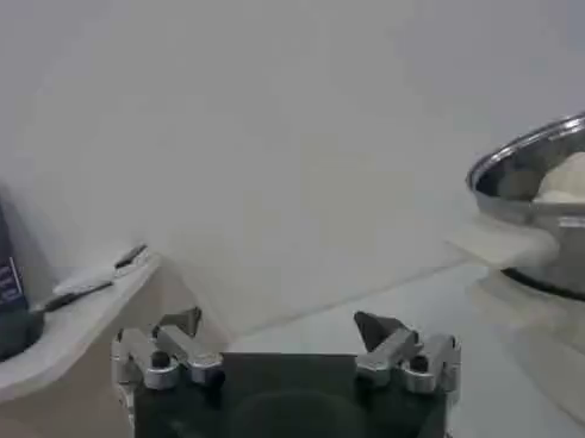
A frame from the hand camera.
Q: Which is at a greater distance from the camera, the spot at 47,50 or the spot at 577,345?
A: The spot at 47,50.
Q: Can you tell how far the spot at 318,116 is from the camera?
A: 25.6 in.
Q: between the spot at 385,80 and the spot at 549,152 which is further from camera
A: The spot at 385,80.
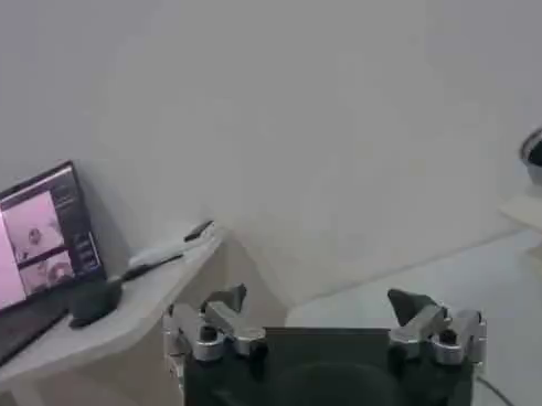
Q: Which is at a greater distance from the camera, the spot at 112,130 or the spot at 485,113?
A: The spot at 112,130.
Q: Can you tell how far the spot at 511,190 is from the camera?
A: 24.0 in.
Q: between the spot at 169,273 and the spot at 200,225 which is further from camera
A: The spot at 200,225.
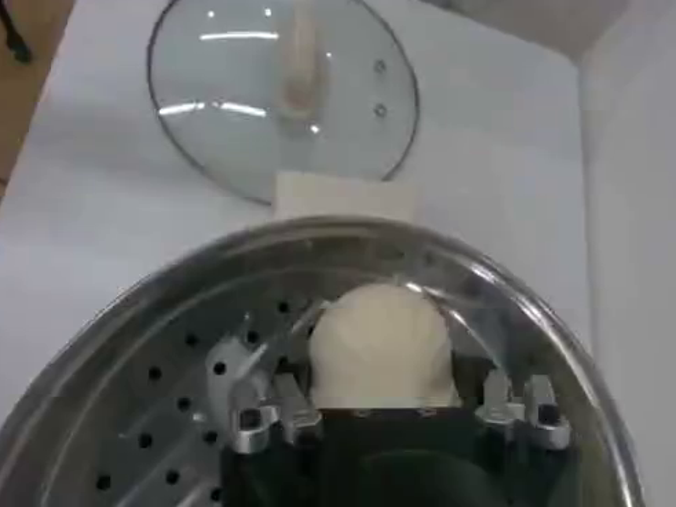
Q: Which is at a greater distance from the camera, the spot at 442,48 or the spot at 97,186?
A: The spot at 442,48.
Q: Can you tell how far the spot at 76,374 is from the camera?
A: 6.9 in.
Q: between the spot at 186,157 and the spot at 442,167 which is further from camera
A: The spot at 442,167.
